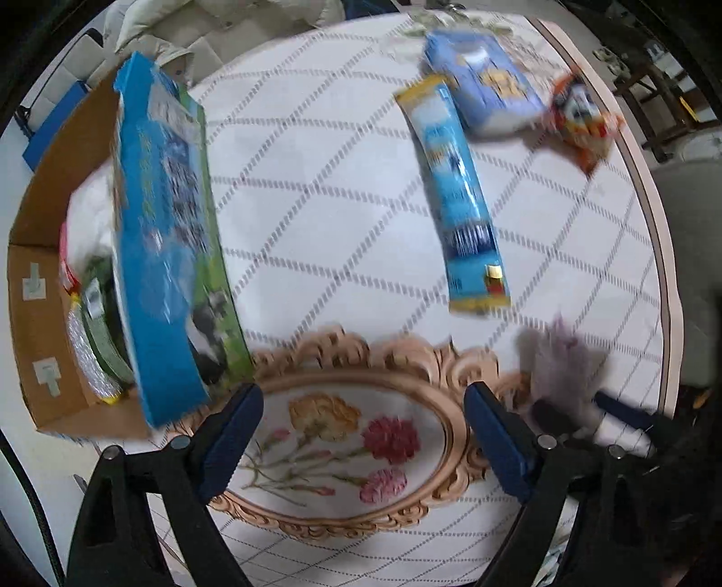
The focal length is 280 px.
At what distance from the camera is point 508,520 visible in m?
0.198

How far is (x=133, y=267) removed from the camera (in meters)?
0.089

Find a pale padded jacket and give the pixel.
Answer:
(189, 27)

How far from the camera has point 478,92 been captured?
13.9 cm

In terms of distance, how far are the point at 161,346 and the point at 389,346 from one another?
14.0 cm

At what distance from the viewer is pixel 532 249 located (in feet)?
0.572

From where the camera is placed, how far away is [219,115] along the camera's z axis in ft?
0.580

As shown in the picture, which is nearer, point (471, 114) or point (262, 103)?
point (471, 114)

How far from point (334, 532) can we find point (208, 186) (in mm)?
330

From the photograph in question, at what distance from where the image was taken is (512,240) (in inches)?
6.89

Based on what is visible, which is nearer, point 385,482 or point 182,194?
point 182,194

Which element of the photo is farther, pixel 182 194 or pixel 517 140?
pixel 517 140

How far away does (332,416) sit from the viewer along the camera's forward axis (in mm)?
194

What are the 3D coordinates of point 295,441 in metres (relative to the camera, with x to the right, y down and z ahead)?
(-0.053, 0.108, 0.198)

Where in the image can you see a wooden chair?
(654,104)

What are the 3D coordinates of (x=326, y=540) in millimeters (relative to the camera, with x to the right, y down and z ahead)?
(-37, 244, 210)

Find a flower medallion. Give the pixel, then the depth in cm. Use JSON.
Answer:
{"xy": [342, 443], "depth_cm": 19.6}

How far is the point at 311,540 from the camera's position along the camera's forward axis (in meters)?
0.211

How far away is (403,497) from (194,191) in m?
0.291

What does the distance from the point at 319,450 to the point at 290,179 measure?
20.7cm
